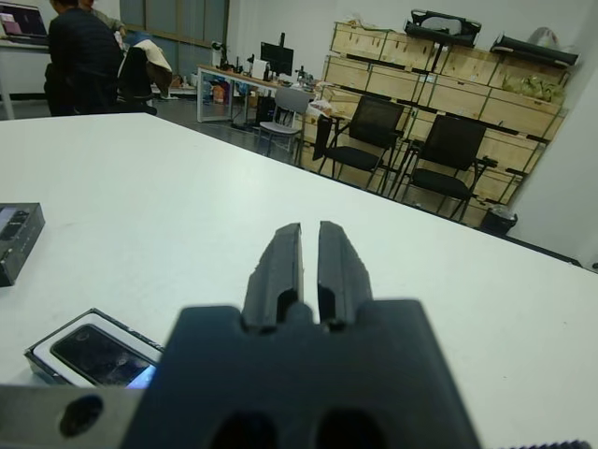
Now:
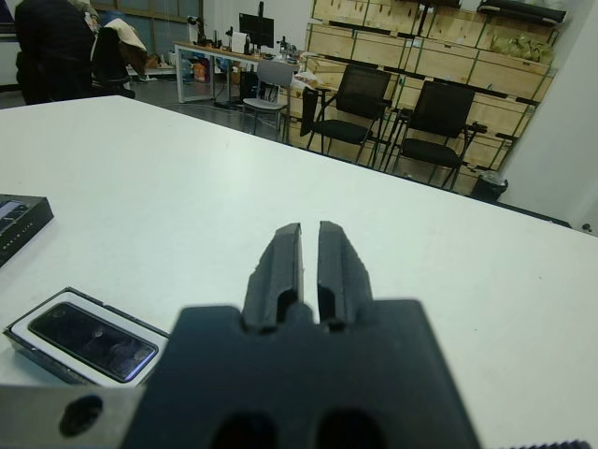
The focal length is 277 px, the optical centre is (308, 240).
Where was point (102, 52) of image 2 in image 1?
[129, 70]
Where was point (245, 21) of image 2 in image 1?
[266, 50]
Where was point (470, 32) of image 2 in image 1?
[483, 70]
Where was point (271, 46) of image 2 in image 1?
[289, 74]
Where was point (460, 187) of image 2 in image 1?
[469, 219]
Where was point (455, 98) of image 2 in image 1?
[466, 133]
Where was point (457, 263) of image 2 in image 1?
[480, 303]
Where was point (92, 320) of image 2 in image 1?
[116, 346]
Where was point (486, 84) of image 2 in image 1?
[497, 121]
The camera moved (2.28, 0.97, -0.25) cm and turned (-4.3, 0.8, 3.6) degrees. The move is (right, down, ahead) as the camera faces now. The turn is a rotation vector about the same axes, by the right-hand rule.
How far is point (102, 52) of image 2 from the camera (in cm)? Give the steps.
Match in image 1: (129, 70)
Lens distortion: small
With the camera's turn undone = (129, 70) rotated by (4.3, -0.8, -3.6) degrees = (103, 51)
Disparity in x = 103 - 102 = 1 px, too small to triangulate
Depth by eye: about 174.1 cm
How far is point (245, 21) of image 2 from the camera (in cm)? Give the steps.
Match in image 1: (266, 50)
Lens distortion: small
With the camera's turn undone = (266, 50) rotated by (4.3, -0.8, -3.6) degrees = (246, 21)
Disparity in x = 246 - 245 = 1 px, too small to triangulate
Depth by eye: about 320.8 cm
